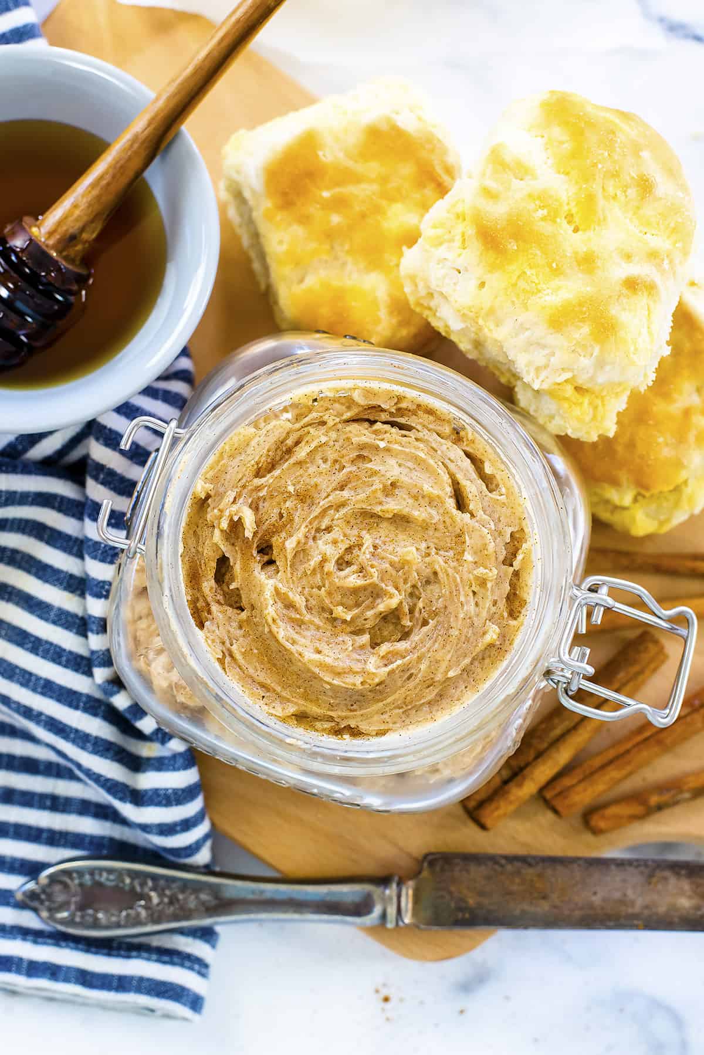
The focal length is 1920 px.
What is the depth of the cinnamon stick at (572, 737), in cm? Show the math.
Endpoints: (659, 637), (473, 822)
Actual size ≈ 6.8 cm
Apparent size = sqrt((659 - 473)^2 + (822 - 637)^2) = 262 px
Distance from the camera = focal length * actual size / apparent size = 1920 * 6.8 / 262 = 49.8 cm
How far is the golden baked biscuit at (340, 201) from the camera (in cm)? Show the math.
Endpoints: (374, 86), (376, 346)
Actual size ≈ 6.3 cm
Apparent size = sqrt((376 - 374)^2 + (346 - 86)^2) = 260 px
Distance from the camera = focal length * actual size / apparent size = 1920 * 6.3 / 260 = 46.5 cm
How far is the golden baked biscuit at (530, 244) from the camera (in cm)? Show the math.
Endpoints: (659, 134), (477, 363)
Actual size ≈ 6.7 cm
Apparent size = sqrt((659 - 477)^2 + (363 - 134)^2) = 293 px
Distance from the camera = focal length * actual size / apparent size = 1920 * 6.7 / 293 = 43.9 cm
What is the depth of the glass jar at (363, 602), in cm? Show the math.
Endpoints: (108, 617), (697, 621)
Actual size ≈ 13.3 cm
Apparent size = sqrt((697 - 108)^2 + (621 - 617)^2) = 589 px
Distance from the camera = focal length * actual size / apparent size = 1920 * 13.3 / 589 = 43.4 cm
